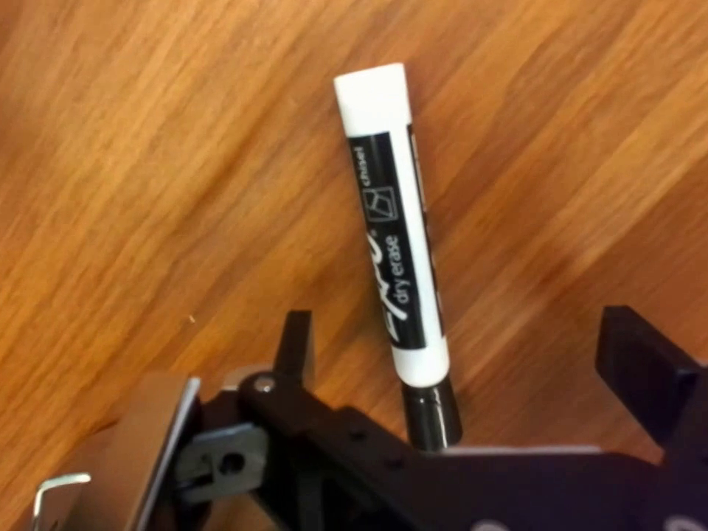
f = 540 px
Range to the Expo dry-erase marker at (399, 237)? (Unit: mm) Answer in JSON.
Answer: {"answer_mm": 151}
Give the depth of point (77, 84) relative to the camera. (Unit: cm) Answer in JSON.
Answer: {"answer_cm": 15.5}
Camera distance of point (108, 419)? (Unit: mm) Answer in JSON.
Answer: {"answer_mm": 194}
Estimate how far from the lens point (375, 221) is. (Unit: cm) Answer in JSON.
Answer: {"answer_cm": 15.1}
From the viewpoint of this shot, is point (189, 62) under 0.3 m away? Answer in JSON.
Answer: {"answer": true}
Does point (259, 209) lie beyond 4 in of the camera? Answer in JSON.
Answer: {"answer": true}
